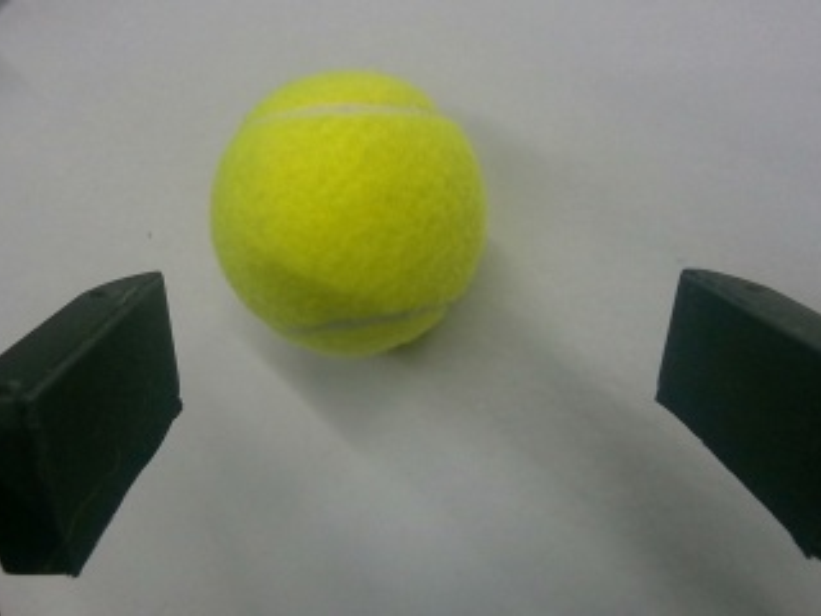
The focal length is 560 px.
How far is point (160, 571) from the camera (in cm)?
15.0
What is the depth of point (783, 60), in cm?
15.0
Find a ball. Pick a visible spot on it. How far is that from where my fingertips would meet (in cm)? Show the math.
Where the fingertips would meet: pixel (422, 340), depth: about 11.2 cm
Ball: pixel (350, 211), depth: about 10.5 cm
Ahead = object depth - fingertip depth = 10.5 - 11.2 = -0.7 cm
Right of the fingertips: about -1.4 cm
Down from the fingertips: about -2.5 cm
Straight-line distance = sqrt(ahead^2 + right^2 + down^2) = sqrt((-0.7)^2 + (-1.4)^2 + (-2.5)^2) = 2.9 cm
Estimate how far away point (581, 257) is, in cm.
14.7
